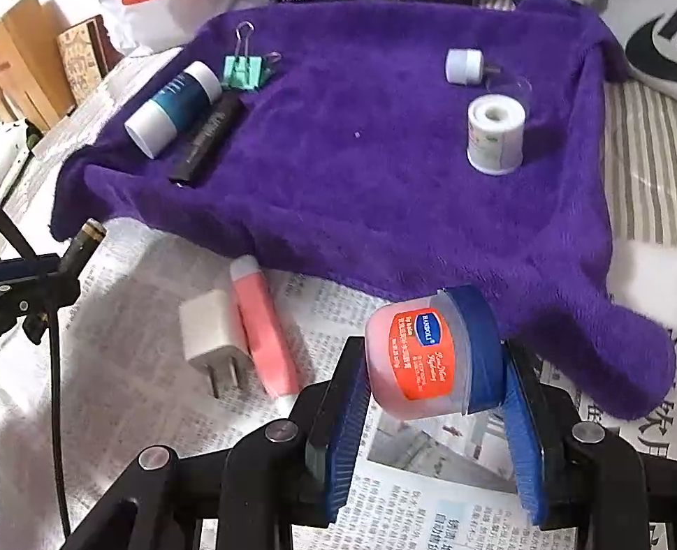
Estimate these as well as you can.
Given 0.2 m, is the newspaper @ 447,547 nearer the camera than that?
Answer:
yes
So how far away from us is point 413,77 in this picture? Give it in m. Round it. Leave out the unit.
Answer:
0.27
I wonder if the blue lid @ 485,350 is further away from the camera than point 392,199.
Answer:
no
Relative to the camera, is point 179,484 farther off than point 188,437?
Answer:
no
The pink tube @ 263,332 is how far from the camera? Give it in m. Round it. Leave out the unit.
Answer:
0.19
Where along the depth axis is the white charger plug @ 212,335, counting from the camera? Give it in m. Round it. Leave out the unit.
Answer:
0.18
